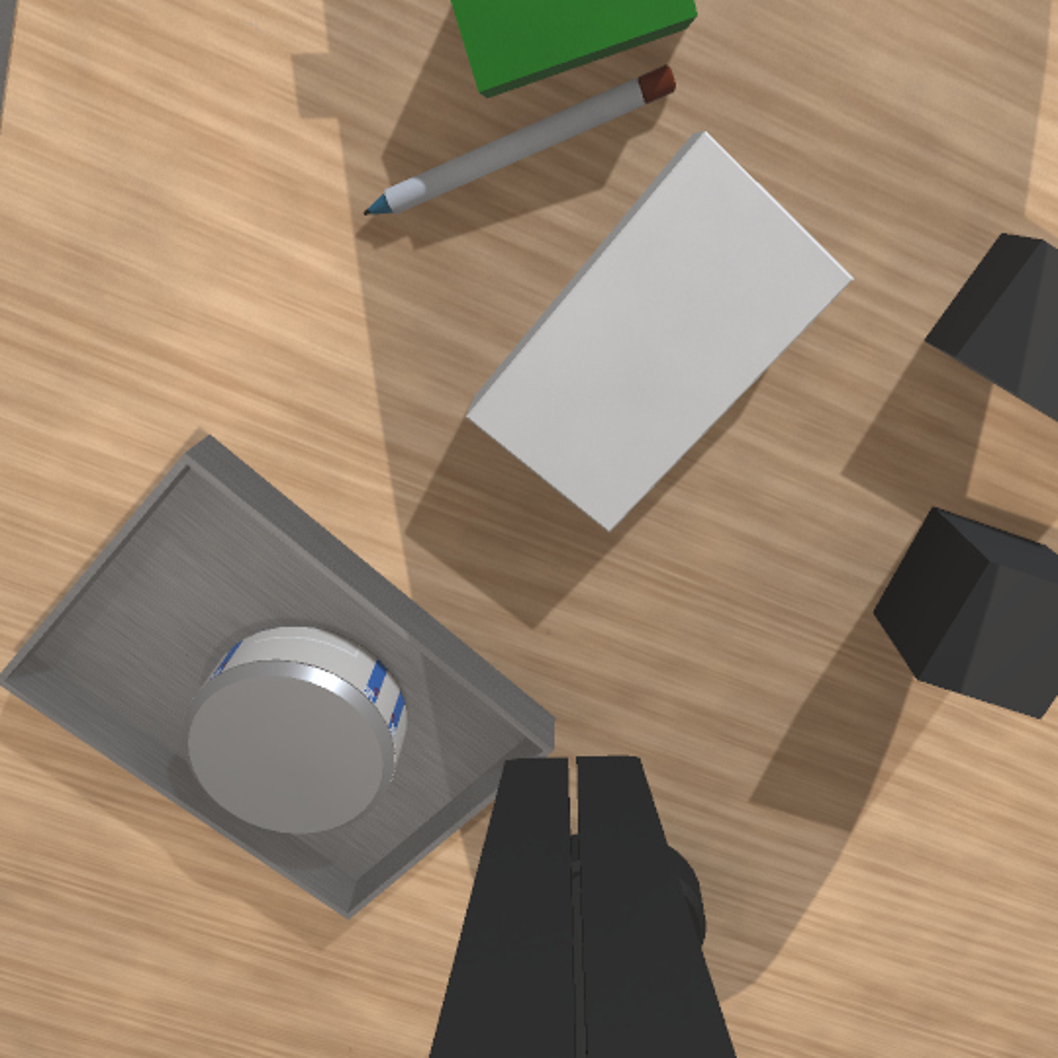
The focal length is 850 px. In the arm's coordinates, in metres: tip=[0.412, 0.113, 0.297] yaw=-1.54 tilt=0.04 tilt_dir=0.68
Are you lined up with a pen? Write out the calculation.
Pen: at (526, 142)
Going straight down, the gripper lands at: (574, 378)
Offset right in the image ~ -0.014 m
Offset up in the image ~ 0.072 m
Image right, in the arm's axes = (cos(yaw), sin(yaw)) = (cos(-1.54), sin(-1.54)) = (0.031, -1.000)
Image up, in the arm's axes = (-sin(yaw), cos(yaw)) = (1.000, 0.031)
Move = offset right * image right + offset up * image up = -0.014 * (0.031, -1.000) + 0.072 * (1.000, 0.031) = (0.072, 0.016) m
Target = tip + move = (0.412, 0.113) + (0.072, 0.016) = (0.484, 0.129) m
Length of the move = sqrt(0.072**2 + 0.016**2) = 0.074 m
Lined up (within 0.02 m)? 0.074 >= 0.02, so no
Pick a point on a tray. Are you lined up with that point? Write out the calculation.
Tray: at (241, 590)
Going straight down, the gripper lands at: (574, 378)
Offset right in the image ~ -0.138 m
Offset up in the image ~ -0.091 m
Image right, in the arm's axes = (cos(yaw), sin(yaw)) = (cos(-1.54), sin(-1.54)) = (0.031, -1.000)
Image up, in the arm's axes = (-sin(yaw), cos(yaw)) = (1.000, 0.031)
Move = offset right * image right + offset up * image up = -0.138 * (0.031, -1.000) + (-0.091) * (1.000, 0.031) = (-0.095, 0.135) m
Target = tip + move = (0.412, 0.113) + (-0.095, 0.135) = (0.317, 0.248) m
Length of the move = sqrt((-0.095)**2 + 0.135**2) = 0.165 m
Lined up (within 0.02 m)? 0.165 >= 0.02, so no
